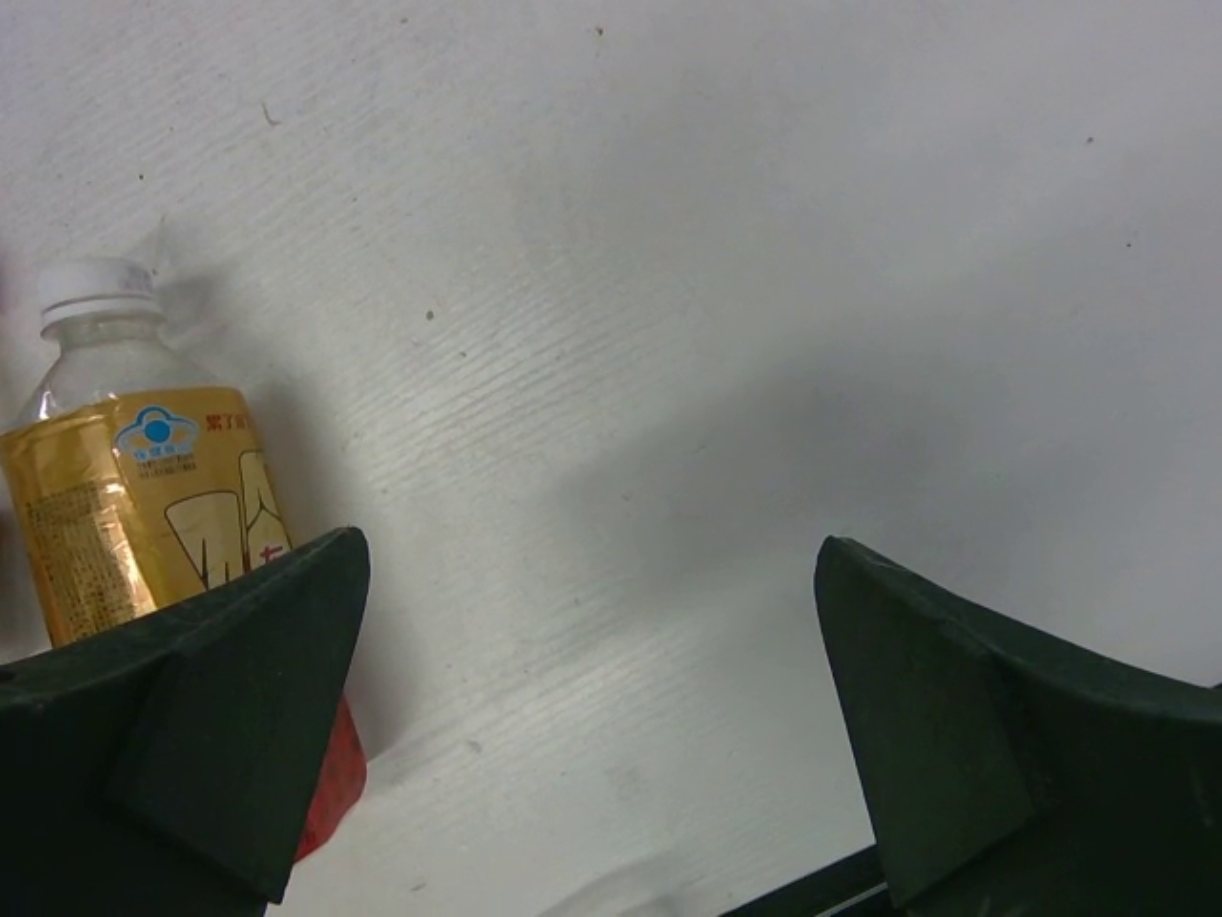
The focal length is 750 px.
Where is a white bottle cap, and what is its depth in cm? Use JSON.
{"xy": [79, 287], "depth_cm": 20.6}
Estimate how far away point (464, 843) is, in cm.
26.0
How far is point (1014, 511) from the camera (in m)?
0.24
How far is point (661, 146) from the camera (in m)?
0.24
